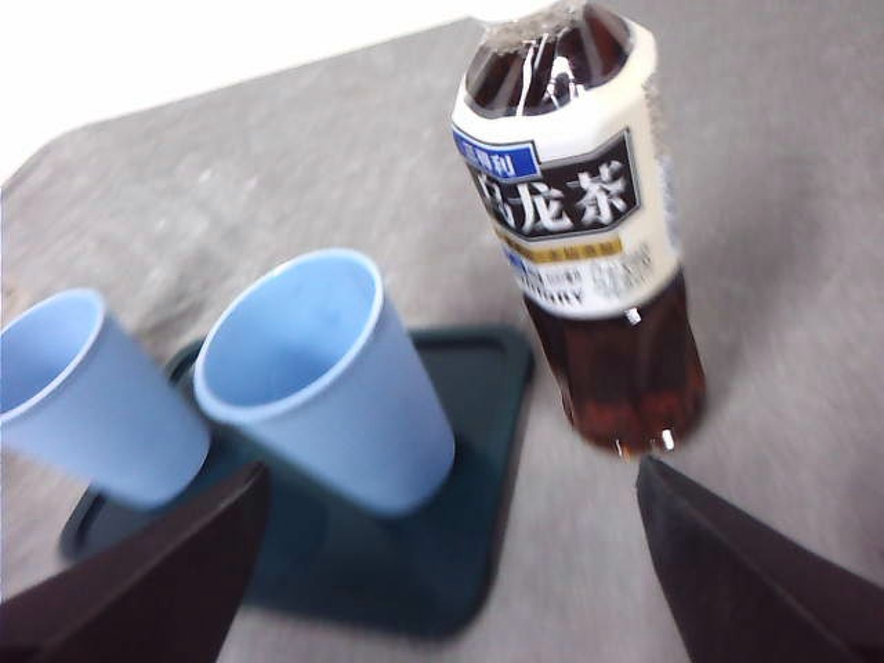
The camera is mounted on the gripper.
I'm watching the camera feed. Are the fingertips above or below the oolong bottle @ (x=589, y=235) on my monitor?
In the photo, the fingertips are below the oolong bottle @ (x=589, y=235).
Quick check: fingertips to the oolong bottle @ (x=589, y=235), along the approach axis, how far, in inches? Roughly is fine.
Approximately 3 in.
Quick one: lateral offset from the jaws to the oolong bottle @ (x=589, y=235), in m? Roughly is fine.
From here, 0.04 m right.
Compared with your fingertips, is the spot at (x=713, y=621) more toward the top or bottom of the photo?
The spot at (x=713, y=621) is nearer the bottom of the photo than the fingertips.
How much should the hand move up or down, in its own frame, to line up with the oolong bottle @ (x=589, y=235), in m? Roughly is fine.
Go 0.03 m up.
